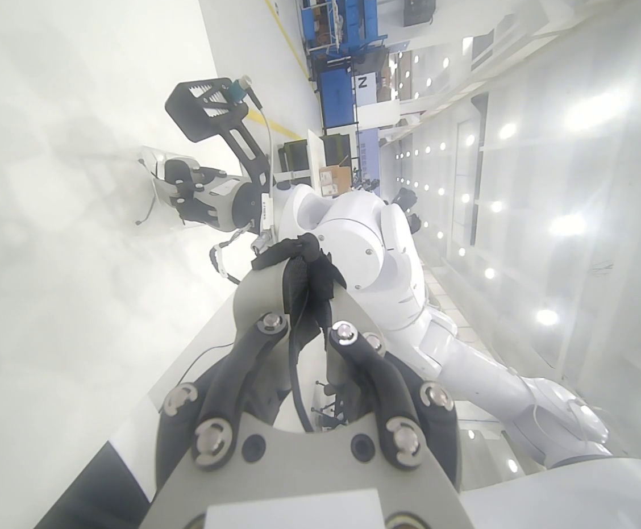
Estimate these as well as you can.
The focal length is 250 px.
From the camera's viewpoint, the farther of the surface at [83, 127] and the surface at [35, 332] is the surface at [83, 127].
The scene depth at the surface at [548, 267] is 161.6 inches.
The surface at [66, 403] lies at roughly 8.2 inches from the camera.
From the look of it, the surface at [50, 429] is 7.7 inches from the camera.
Looking at the surface at [436, 278] and the surface at [248, 344], the one further back is the surface at [436, 278].
distance from the surface at [248, 344] to the surface at [548, 267] is roughly 213.6 inches
